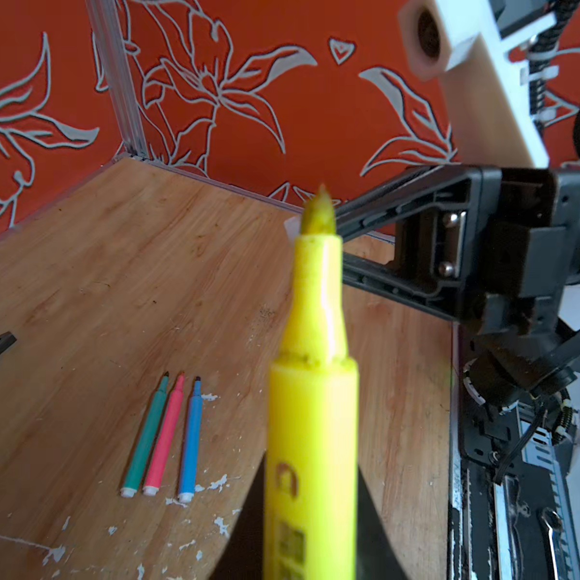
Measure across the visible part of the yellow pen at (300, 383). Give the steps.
Physical size ≈ 1.3 cm
Opposite edges: (269, 382), (358, 385)
Apparent size = √((358 − 269)² + (385 − 382)²) = 89 px
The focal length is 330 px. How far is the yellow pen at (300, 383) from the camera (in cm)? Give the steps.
Distance from the camera = focal length × physical size ÷ apparent size = 330 × 1.3 ÷ 89 = 4.8 cm
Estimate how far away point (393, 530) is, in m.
0.33
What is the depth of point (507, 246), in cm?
13.8
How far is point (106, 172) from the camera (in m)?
0.66
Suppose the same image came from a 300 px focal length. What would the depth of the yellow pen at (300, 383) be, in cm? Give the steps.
Distance from the camera = focal length × physical size ÷ apparent size = 300 × 1.3 ÷ 89 = 4.4 cm
